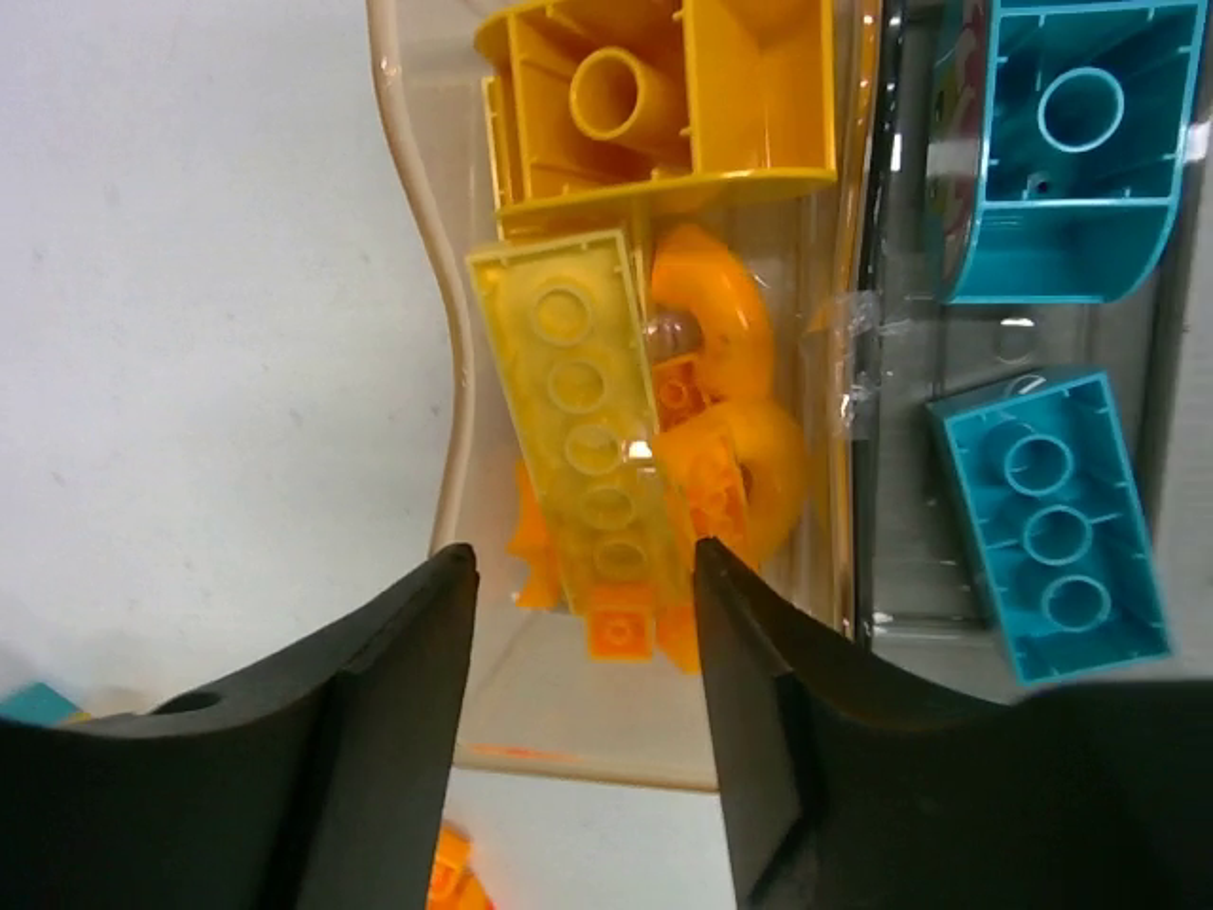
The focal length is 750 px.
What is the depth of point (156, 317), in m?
0.214
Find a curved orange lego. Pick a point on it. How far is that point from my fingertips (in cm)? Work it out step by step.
Where the fingertips would meet: at (584, 557), depth ≈ 14.9 cm
Curved orange lego: at (702, 279), depth ≈ 15.0 cm
Ahead = object depth − fingertip depth = 15.0 − 14.9 = 0.1 cm
Right of the fingertips ≈ 2.4 cm
Down from the fingertips ≈ -5.5 cm
Straight-line distance = √(ahead² + right² + down²) = √(0.1² + 2.4² + (-5.5)²) = 6.0 cm
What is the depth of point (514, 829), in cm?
22.9
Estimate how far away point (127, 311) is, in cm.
21.6
